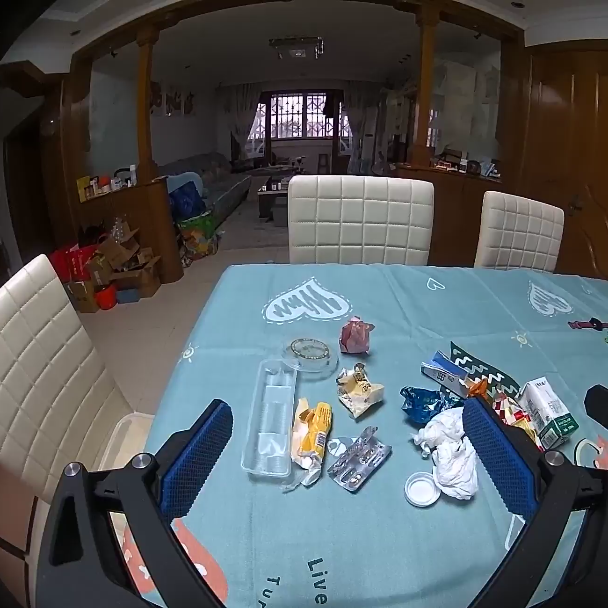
**Question:** If y increases upward from the bottom of the image, is the y of the white lid minus the y of the pink paper ball negative or positive?
**Answer:** negative

**Question:** If the photo were cut vertically halfway between the yellow wrapper and the white lid, would the yellow wrapper be on the left or right piece?
**Answer:** left

**Question:** Sweeping a vertical line from the image's left edge toward its right, would it reach the yellow wrapper before the white lid?
**Answer:** yes

**Question:** If you crop this photo a little at a time from the top edge, which of the white lid or the pink paper ball gets cut off first?
**Answer:** the pink paper ball

